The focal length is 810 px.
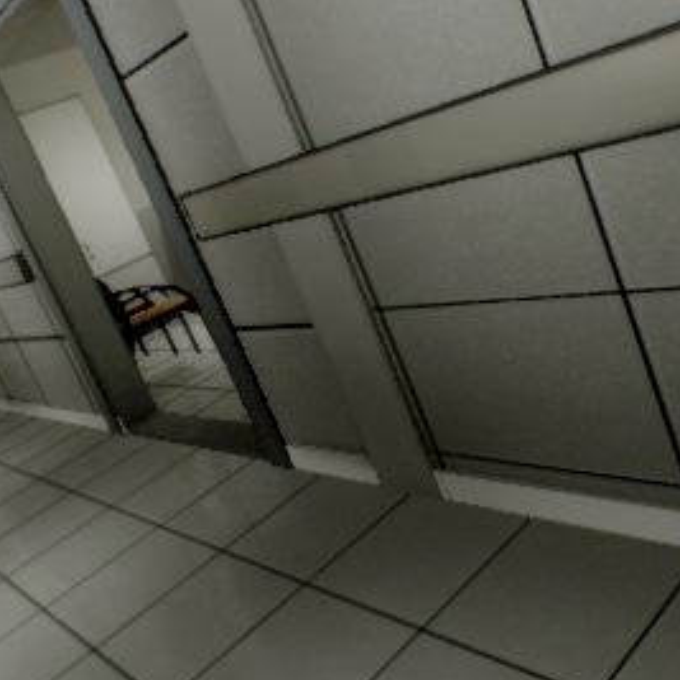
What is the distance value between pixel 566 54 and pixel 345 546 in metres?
1.60

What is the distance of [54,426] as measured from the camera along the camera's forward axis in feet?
17.8

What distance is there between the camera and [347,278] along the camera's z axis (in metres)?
2.40

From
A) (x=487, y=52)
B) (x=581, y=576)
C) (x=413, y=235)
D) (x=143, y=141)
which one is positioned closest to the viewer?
(x=487, y=52)

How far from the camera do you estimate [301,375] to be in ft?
9.57

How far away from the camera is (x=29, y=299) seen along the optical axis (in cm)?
485

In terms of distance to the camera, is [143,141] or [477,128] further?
[143,141]

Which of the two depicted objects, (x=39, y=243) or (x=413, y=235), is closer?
(x=413, y=235)

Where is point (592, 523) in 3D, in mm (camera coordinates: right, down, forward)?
(648, 462, 2139)

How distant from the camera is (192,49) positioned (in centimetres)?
246

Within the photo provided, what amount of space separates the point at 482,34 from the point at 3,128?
327 cm

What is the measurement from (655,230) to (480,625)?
1005mm

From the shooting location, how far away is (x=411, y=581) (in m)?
2.25

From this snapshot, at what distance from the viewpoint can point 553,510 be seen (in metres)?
2.23

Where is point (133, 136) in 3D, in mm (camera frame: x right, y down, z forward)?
(-752, -753, 2921)

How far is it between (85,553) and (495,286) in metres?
2.12

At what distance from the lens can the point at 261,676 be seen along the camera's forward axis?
213 centimetres

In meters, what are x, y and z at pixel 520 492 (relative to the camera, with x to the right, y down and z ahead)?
(0.50, 0.41, 2.29)

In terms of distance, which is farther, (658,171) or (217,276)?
(217,276)

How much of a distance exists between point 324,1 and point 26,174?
2807 mm

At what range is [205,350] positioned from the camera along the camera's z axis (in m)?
5.78

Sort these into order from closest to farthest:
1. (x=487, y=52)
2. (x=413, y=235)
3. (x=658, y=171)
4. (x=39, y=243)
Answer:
(x=658, y=171)
(x=487, y=52)
(x=413, y=235)
(x=39, y=243)

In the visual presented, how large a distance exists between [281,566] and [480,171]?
1.42 m
